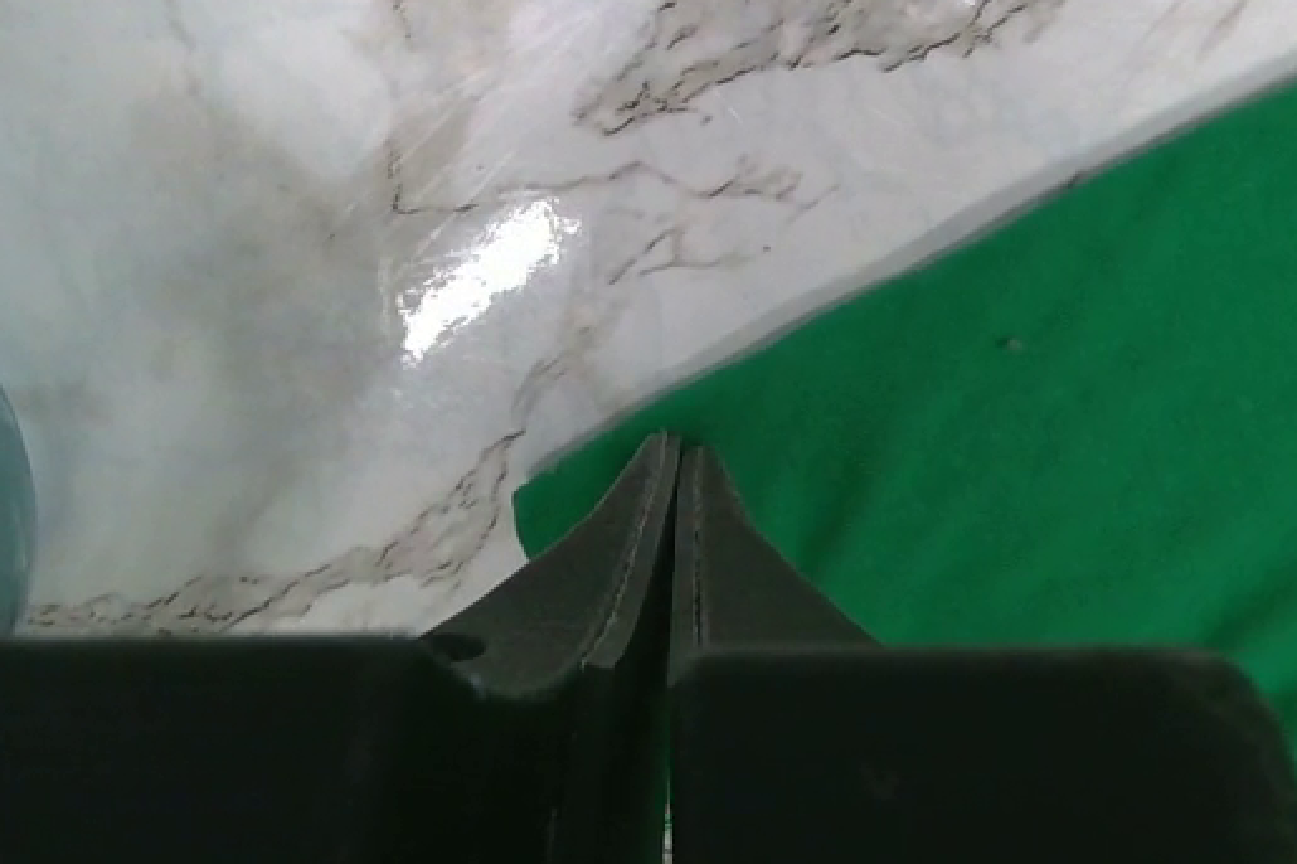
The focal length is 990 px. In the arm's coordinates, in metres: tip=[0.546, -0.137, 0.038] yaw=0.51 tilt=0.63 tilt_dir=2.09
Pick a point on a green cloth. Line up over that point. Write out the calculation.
Green cloth: at (1205, 406)
Where the gripper would land: (682, 443)
Gap right in the picture ≈ 0.082 m
Gap up in the picture ≈ 0.007 m
Picture right, in the arm's axes = (cos(yaw), sin(yaw)) = (cos(0.51), sin(0.51)) = (0.873, 0.488)
Picture up, in the arm's axes = (-sin(yaw), cos(yaw)) = (-0.488, 0.873)
Move = gap right × picture right + gap up × picture up = 0.082 × (0.873, 0.488) + 0.007 × (-0.488, 0.873) = (0.068, 0.046) m
New position = tip + move = (0.546, -0.137) + (0.068, 0.046) = (0.614, -0.091) m
Distance to move = √(0.068² + 0.046²) = 0.082 m
Lined up before moving (within 0.02 m)? 0.082 ≥ 0.02, so no
